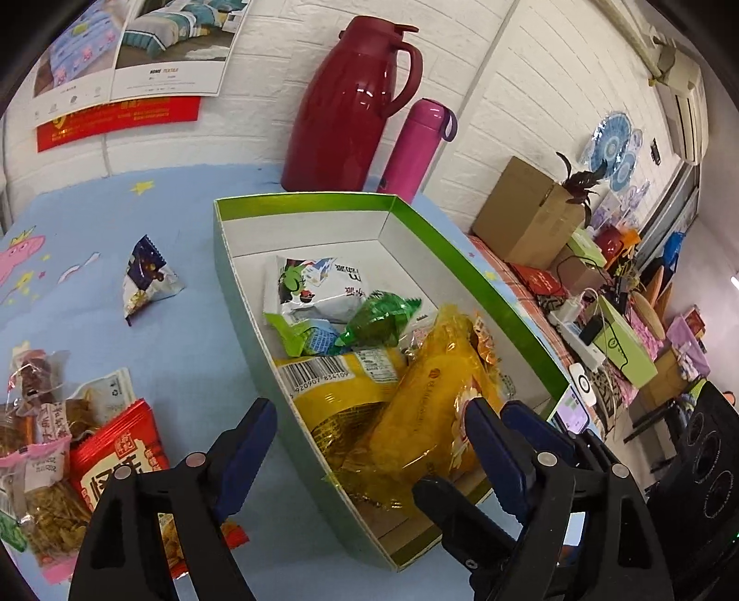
### Find the distance between pixel (290, 211) and the camera.
I'd say 10.0 inches.

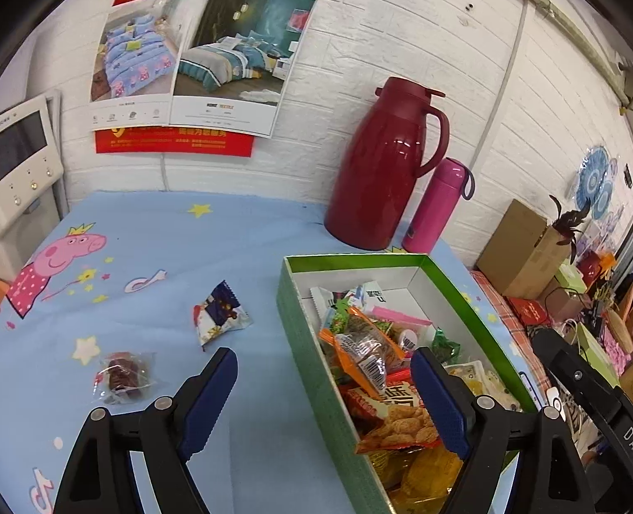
### Find the distance between pixel (196, 133) and the camera.
I'd say 15.6 inches.

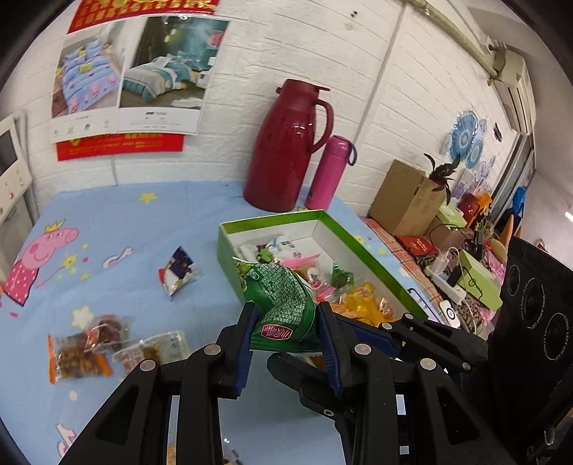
### Find the distance between pixel (179, 305) and the camera.
I'd say 10.4 inches.

